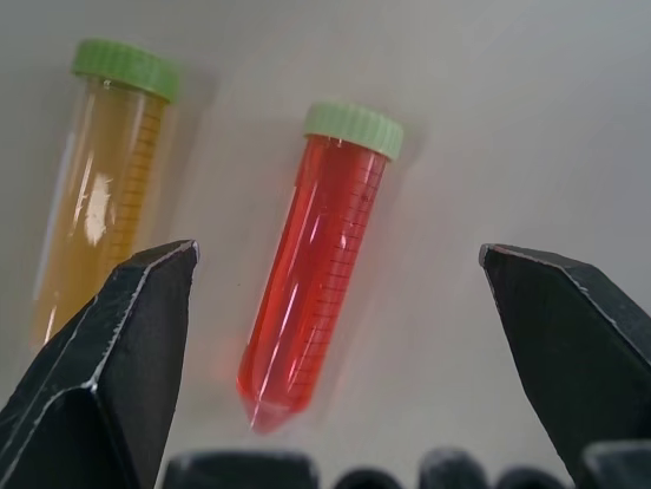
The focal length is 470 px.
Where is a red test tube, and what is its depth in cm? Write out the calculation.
Location: (317, 278)
Edges: (273, 430), (360, 106)
Apparent size = √((360 − 273)² + (430 − 106)²) = 335 px
True size ≈ 12.3 cm
Depth = focal length × true size / apparent size = 470 × 12.3 / 335 = 17.3 cm
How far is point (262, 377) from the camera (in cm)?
16.3
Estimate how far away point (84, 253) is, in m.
0.163
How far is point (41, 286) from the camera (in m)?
0.167
